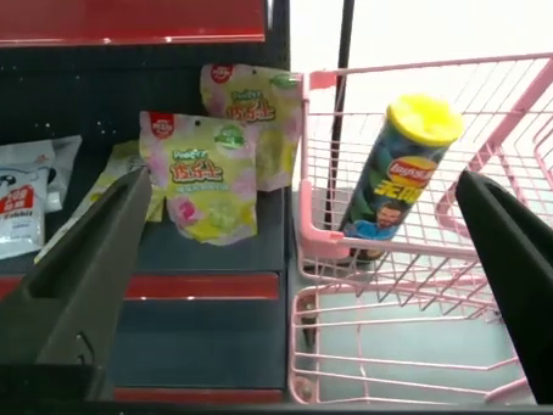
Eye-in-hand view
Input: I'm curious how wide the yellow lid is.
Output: 67 mm.
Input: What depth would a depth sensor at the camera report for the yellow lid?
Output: 350 mm.
